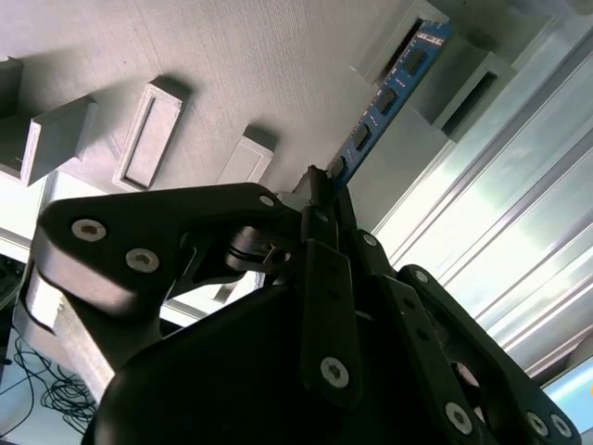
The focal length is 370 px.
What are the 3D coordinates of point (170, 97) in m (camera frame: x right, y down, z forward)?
(-0.056, -0.055, 0.164)

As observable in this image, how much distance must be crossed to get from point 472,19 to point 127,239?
0.533 feet

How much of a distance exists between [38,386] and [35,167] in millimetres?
1762

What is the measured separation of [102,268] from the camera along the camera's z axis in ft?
0.226

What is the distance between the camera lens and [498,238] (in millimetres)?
219

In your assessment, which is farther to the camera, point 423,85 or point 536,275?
point 536,275

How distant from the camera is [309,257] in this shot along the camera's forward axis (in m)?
0.095

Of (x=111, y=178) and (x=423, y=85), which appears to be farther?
(x=111, y=178)

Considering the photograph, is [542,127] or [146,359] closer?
[146,359]

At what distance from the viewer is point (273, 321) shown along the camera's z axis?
0.262 feet

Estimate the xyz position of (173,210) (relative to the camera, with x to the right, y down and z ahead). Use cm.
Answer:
(-3.1, -0.2, 9.3)

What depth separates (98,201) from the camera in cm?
8.3

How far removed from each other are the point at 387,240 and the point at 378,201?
1.24 inches

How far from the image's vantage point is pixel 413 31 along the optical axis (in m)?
0.139

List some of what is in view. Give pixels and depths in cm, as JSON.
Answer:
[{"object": "grey fixture", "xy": [151, 137], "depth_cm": 17.6}]

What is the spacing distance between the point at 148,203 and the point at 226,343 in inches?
1.66

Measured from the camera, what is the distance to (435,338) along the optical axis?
88 millimetres

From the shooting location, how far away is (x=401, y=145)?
0.184 metres
